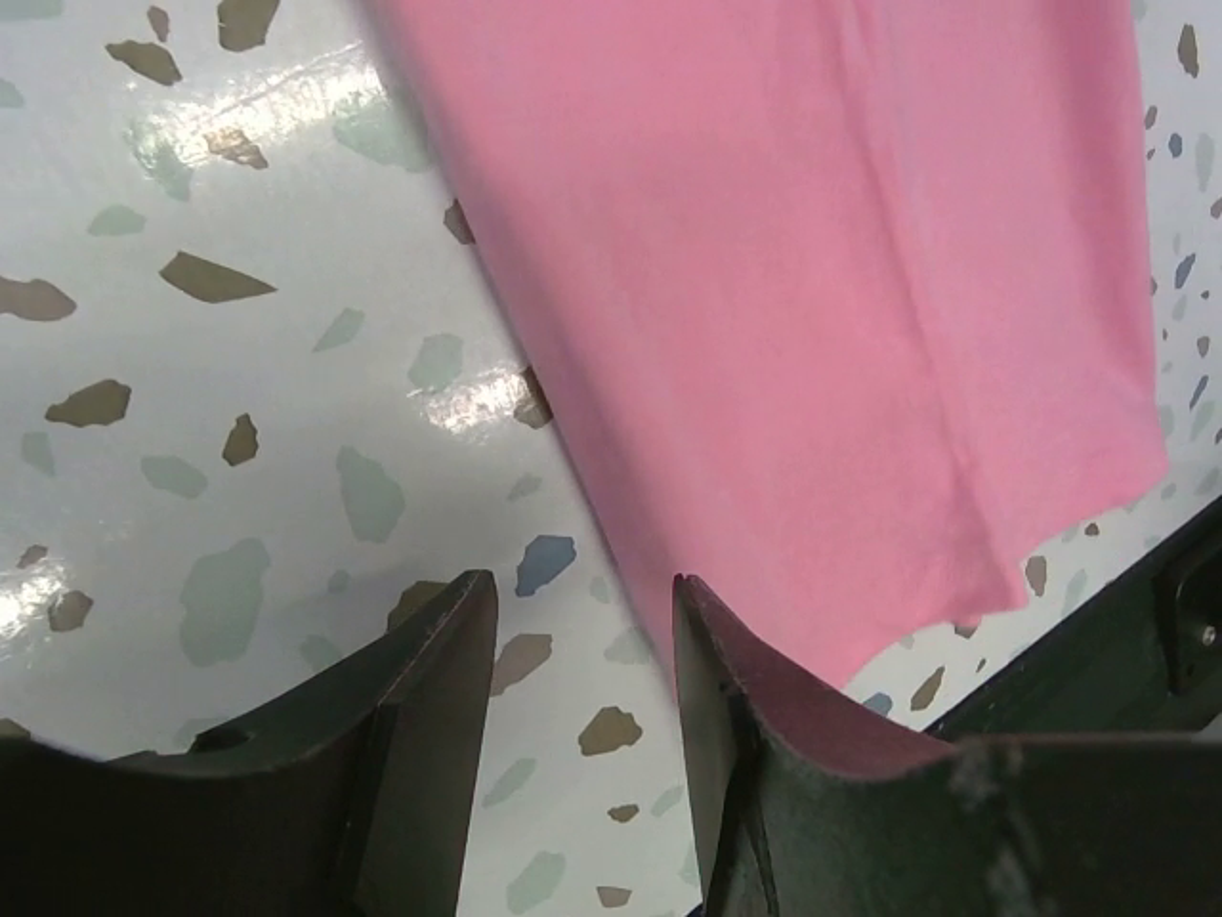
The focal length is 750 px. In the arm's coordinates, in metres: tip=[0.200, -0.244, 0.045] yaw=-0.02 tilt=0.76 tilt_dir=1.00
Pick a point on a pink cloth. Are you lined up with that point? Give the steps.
Pink cloth: at (812, 249)
Where the gripper would land, going straight down: (521, 536)
Gap right in the image ≈ 0.085 m
Gap up in the image ≈ 0.070 m
Image right, in the arm's axes = (cos(yaw), sin(yaw)) = (cos(-0.02), sin(-0.02)) = (1.000, -0.020)
Image up, in the arm's axes = (-sin(yaw), cos(yaw)) = (0.020, 1.000)
Move = gap right × image right + gap up × image up = 0.085 × (1.000, -0.020) + 0.070 × (0.020, 1.000) = (0.086, 0.068) m
New position = tip + move = (0.200, -0.244) + (0.086, 0.068) = (0.286, -0.176) m
Distance to move = √(0.086² + 0.068²) = 0.110 m
Lined up (within 0.02 m)? 0.110 ≥ 0.02, so no
